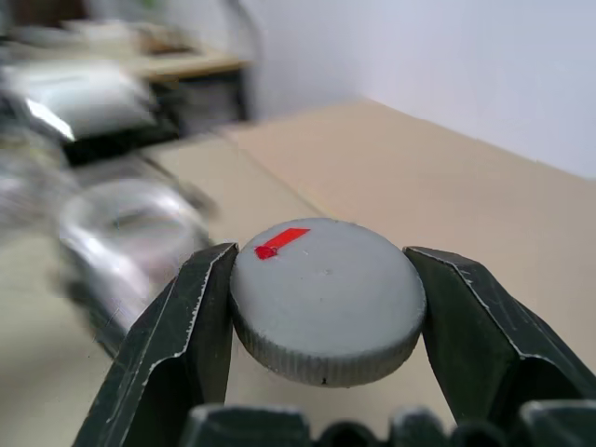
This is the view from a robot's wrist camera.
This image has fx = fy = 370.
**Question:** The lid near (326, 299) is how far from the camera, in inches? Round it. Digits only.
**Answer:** 3

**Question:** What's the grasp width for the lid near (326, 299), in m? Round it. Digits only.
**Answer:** 0.04

